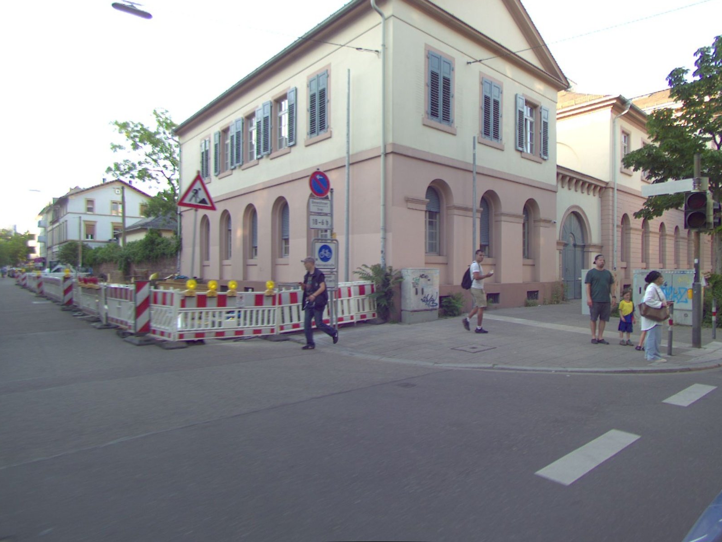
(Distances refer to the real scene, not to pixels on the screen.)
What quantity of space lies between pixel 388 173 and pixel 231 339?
225 inches

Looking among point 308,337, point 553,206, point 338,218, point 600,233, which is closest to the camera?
point 308,337

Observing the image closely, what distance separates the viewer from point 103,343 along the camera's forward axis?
9.22 metres

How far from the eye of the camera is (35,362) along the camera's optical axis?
7.52 metres

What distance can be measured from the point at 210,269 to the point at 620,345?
58.7 feet

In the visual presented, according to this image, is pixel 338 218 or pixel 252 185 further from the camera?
pixel 252 185

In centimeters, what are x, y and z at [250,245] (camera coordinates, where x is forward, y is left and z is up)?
(1901, 462, 103)

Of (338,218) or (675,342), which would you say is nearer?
(675,342)

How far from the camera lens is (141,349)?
8675mm

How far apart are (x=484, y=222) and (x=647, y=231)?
616 inches

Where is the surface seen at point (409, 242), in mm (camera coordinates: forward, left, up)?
(12329, -1363, 767)

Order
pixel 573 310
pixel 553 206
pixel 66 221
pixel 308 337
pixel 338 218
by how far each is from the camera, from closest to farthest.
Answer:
pixel 308 337 → pixel 338 218 → pixel 573 310 → pixel 553 206 → pixel 66 221

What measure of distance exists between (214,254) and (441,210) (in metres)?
12.1

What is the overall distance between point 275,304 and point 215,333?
4.55ft

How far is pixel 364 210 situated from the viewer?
1279 cm

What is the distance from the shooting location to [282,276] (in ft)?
55.2

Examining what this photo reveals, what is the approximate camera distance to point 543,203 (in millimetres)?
16928

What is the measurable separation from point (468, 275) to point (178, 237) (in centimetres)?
1920

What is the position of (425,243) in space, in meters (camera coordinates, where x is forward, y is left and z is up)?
(13.60, -1.98, 0.81)

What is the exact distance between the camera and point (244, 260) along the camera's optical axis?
1900cm

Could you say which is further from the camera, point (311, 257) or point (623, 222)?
point (623, 222)

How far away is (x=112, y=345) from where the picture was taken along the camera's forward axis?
8954 millimetres

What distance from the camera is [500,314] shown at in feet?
43.8
